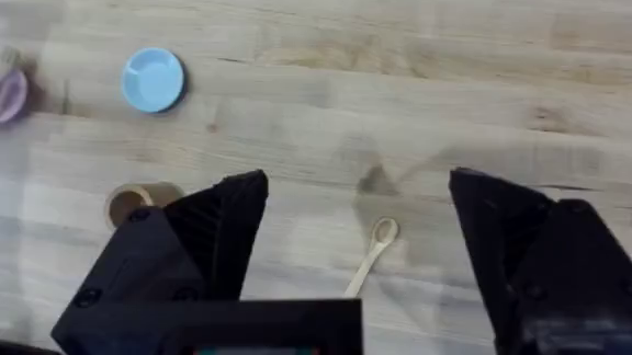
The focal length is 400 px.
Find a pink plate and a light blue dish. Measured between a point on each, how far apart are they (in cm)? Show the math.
Pink plate: at (13, 84), depth: about 50.8 cm
Light blue dish: at (151, 75), depth: about 49.1 cm
Difference in the image plane: about 18.4 cm
Depth difference = 50.8 - 49.1 = 1.7 cm
Total distance = sqrt(difference in the image plane^2 + depth difference^2) = sqrt(18.4^2 + 1.7^2) = 18.5 cm
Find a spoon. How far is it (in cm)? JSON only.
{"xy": [386, 229], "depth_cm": 44.9}
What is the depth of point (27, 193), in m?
0.506
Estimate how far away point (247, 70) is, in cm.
48.1
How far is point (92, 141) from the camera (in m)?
0.500
